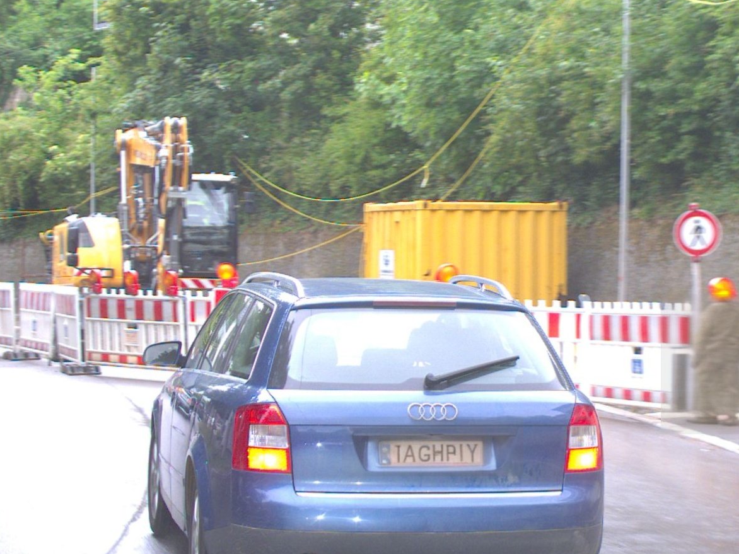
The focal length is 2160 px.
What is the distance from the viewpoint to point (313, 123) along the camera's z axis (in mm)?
44365

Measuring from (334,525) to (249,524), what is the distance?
15.4 inches

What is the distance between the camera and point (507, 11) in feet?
105

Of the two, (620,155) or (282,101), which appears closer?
(620,155)

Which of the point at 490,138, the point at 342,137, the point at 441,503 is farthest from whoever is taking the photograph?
the point at 342,137

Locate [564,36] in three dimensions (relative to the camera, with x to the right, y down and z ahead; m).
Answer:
(2.76, -3.38, 30.50)

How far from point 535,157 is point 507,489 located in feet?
79.7

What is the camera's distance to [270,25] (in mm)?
47905

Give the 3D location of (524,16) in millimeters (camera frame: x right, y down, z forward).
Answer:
(2279, -3801, 31633)

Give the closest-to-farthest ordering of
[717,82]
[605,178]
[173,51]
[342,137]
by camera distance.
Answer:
[717,82] < [605,178] < [342,137] < [173,51]

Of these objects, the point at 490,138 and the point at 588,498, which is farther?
the point at 490,138

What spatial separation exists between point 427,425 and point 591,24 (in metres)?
22.7

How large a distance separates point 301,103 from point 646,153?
16625 millimetres

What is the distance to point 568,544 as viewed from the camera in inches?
318

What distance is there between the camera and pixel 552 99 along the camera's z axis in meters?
30.8

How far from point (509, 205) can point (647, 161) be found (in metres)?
2.54

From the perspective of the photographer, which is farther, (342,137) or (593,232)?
(342,137)

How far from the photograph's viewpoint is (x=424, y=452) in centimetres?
800

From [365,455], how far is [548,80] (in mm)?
23373

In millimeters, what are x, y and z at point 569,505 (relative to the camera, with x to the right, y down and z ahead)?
(752, 856, 8131)

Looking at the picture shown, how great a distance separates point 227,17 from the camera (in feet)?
155

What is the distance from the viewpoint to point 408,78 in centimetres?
3944

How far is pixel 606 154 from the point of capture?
29.9 metres
